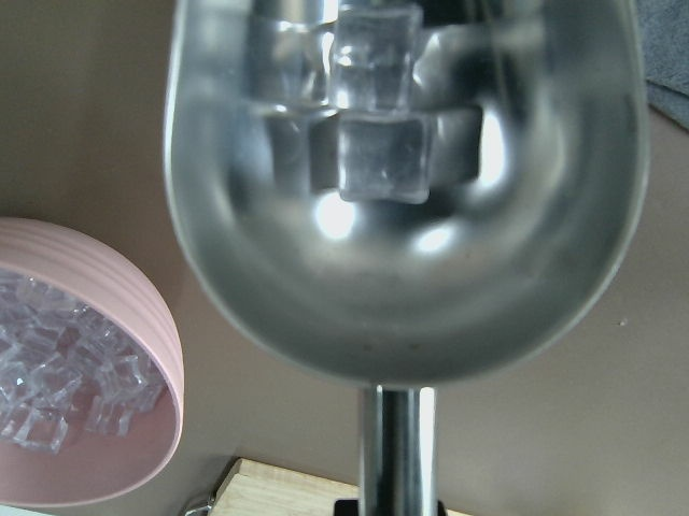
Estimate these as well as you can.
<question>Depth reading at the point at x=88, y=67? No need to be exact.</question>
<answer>About 267 millimetres from the camera.</answer>
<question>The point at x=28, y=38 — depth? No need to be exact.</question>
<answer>It's 258 millimetres away.</answer>
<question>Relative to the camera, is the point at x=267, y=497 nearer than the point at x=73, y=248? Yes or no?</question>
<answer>No</answer>
